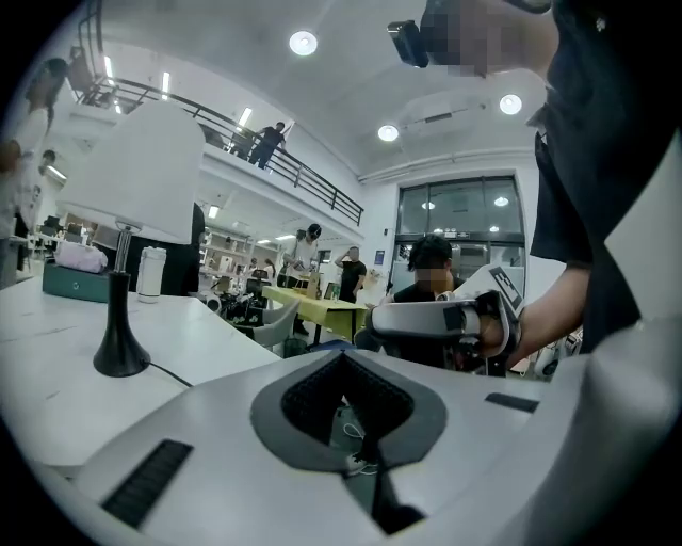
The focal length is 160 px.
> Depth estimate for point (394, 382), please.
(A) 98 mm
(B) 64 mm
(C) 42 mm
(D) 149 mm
B
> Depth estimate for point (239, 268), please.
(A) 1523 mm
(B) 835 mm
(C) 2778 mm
C
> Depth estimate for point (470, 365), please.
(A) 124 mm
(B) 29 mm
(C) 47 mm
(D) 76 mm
A
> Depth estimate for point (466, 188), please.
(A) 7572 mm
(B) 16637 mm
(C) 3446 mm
C
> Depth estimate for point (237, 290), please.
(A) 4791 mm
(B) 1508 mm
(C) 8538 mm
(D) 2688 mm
D
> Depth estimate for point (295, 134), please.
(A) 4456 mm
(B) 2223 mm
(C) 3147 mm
C
